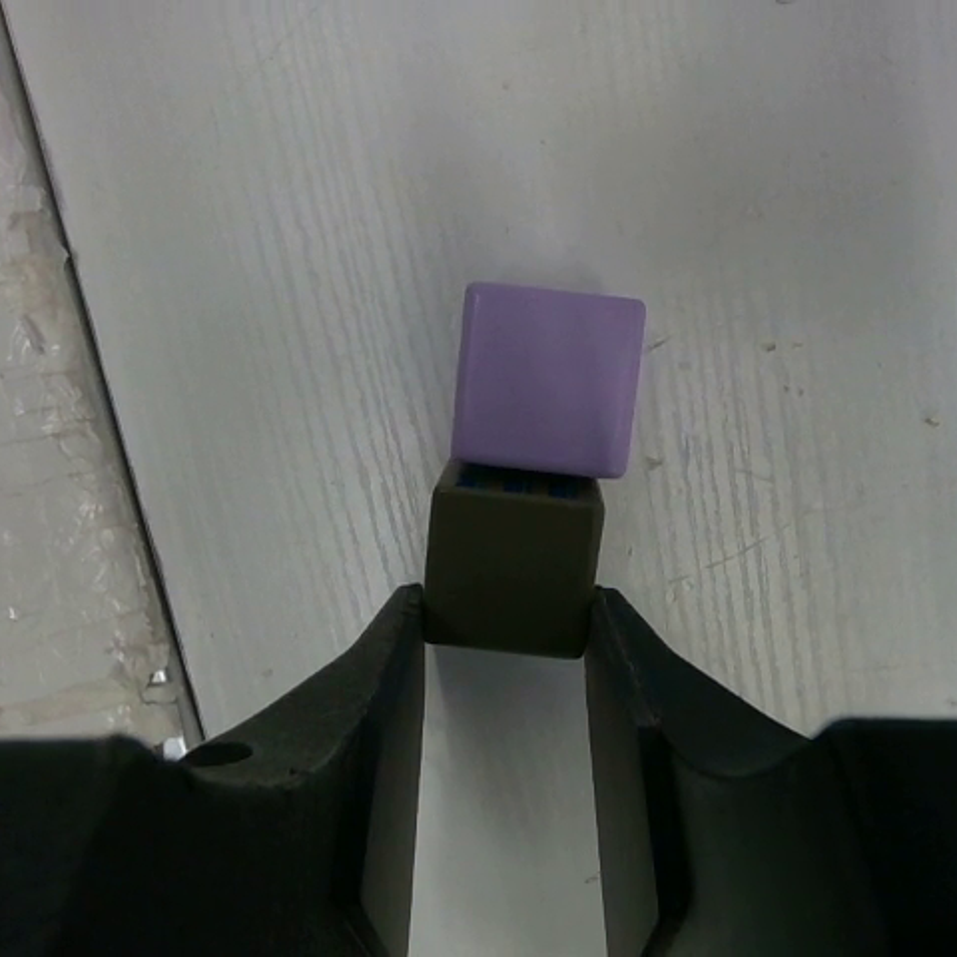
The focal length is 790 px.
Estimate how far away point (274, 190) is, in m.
0.150
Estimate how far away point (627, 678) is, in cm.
9.7
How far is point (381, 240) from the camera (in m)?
0.151
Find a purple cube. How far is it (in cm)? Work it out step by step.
Location: (551, 359)
Edge pixels: (538, 469), (557, 291)
Span in the image = sqrt((557 - 538)**2 + (469 - 291)**2) = 179 px
Physical span ~ 2.9 cm
Depth = focal length * physical span / span in the image = 790 * 2.9 / 179 = 12.8 cm
